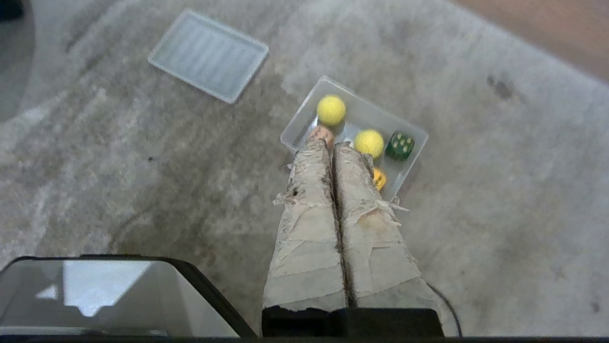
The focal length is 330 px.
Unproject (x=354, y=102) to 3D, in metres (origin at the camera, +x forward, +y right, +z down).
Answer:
(0.718, 0.108, -0.151)

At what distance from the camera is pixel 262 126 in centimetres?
76.4

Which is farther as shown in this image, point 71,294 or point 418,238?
point 418,238

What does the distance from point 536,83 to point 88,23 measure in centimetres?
115.7

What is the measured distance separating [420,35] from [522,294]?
2.061 feet

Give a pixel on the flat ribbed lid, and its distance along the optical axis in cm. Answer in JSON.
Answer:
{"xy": [208, 55], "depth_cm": 82.2}

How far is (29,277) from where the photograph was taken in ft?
1.47

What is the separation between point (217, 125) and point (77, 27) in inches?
19.90

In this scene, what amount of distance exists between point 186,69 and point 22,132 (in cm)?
43.0

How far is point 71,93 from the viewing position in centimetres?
81.1

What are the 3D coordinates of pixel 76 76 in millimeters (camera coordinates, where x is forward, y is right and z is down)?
(823, -585, -244)

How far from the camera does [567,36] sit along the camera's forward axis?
31.75 inches

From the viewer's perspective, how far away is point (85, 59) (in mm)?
836

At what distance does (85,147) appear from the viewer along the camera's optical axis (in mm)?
768

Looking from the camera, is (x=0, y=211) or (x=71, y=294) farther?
(x=0, y=211)

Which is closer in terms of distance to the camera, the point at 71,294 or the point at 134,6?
the point at 71,294

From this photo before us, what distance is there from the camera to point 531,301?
0.65m

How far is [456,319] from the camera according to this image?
0.64 m

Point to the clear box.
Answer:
[300, 125]
